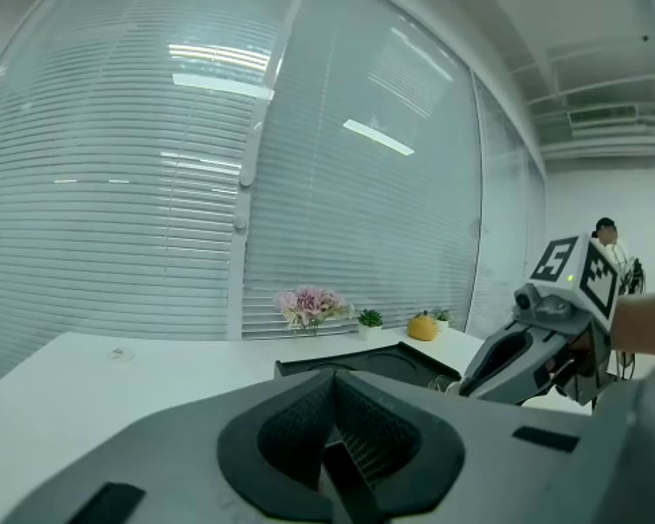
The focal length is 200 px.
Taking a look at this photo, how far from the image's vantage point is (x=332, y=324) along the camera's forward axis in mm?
555

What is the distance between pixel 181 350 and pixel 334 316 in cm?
37.3

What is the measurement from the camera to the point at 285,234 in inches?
19.67

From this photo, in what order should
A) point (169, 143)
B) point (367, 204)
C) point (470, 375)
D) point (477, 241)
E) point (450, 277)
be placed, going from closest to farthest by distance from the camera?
point (470, 375), point (169, 143), point (367, 204), point (450, 277), point (477, 241)

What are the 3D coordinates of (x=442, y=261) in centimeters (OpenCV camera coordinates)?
(46.7, -0.7, 76.3)

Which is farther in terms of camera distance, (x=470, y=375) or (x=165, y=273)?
(x=165, y=273)

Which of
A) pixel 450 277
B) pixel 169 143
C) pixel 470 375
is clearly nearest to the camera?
pixel 470 375

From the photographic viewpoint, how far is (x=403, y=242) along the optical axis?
66.5 centimetres

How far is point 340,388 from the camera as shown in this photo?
0.091 metres

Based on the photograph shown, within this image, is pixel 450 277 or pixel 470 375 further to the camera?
pixel 450 277

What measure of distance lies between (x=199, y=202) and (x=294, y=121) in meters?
0.323

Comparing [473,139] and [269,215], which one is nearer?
[269,215]

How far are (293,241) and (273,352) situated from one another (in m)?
0.273

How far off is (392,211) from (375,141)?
9.17 inches

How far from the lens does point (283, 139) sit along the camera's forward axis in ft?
1.566

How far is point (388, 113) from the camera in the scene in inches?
24.01

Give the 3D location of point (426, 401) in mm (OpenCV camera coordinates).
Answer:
(39, 54, 64)

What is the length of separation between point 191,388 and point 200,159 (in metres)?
0.460

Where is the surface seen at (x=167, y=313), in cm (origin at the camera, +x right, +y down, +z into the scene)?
(-36.2, 11.2, 37.7)

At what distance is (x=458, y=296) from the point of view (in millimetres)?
841

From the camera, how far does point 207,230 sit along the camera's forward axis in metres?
0.410

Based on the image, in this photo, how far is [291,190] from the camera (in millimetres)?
499

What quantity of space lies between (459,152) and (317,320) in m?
0.952
